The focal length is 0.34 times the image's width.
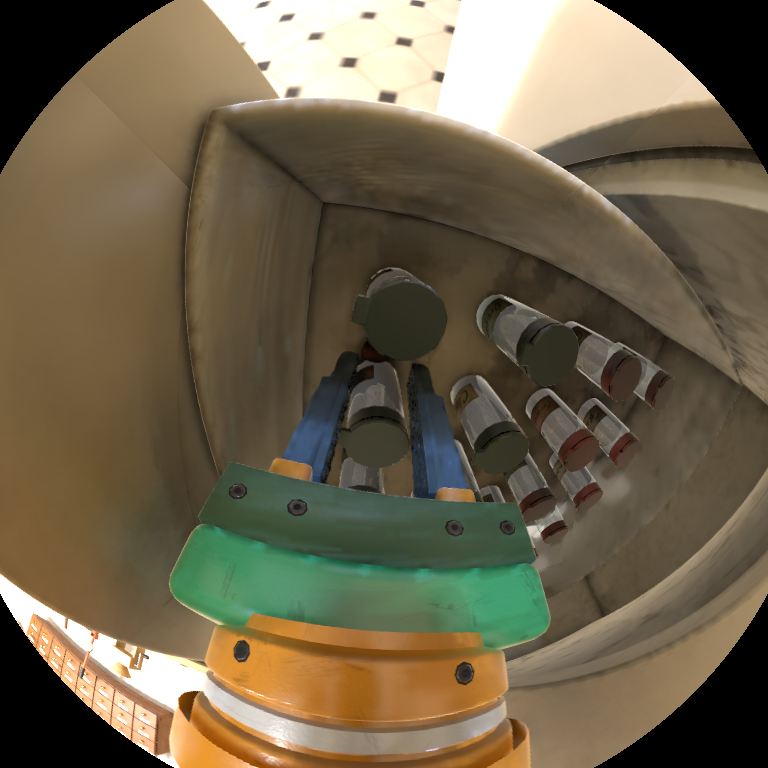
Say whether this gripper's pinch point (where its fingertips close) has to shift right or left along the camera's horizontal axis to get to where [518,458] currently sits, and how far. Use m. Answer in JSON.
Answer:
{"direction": "right", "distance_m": 0.102}

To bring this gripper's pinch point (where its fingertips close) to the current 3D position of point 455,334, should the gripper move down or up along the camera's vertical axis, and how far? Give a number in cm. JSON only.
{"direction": "up", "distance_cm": 3.4}

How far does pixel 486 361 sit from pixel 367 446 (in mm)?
144

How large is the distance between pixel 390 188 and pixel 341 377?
0.319ft

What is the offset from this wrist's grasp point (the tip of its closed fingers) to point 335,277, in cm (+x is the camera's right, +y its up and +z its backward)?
(-3.8, 7.5, -2.6)

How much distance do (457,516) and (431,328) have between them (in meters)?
0.09

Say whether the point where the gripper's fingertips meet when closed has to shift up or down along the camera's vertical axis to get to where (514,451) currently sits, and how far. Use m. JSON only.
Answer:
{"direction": "down", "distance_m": 0.059}

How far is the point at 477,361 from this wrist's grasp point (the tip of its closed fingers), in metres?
0.11

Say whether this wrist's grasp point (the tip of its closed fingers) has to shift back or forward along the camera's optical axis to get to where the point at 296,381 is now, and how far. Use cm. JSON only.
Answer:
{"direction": "forward", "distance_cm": 3.9}

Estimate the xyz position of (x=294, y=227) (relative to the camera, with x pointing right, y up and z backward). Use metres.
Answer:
(-0.048, 0.084, -0.119)

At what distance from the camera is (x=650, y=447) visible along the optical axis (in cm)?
23.5

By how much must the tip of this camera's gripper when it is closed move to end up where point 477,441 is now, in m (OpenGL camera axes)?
(0.069, -0.052, -0.015)

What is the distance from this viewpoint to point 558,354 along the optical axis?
13.5 cm

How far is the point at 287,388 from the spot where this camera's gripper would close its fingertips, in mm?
70

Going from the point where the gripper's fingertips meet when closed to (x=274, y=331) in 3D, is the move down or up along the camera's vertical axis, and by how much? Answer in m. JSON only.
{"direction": "up", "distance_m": 0.018}

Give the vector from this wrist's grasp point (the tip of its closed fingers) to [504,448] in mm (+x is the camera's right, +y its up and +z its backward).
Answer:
(86, -55, -2)

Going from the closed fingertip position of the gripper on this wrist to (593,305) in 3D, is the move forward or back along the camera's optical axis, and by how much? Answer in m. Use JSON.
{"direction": "forward", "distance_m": 0.040}

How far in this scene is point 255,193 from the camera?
0.217ft

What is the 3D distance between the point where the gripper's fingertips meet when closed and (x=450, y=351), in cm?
8.8

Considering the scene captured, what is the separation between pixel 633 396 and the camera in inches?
10.73
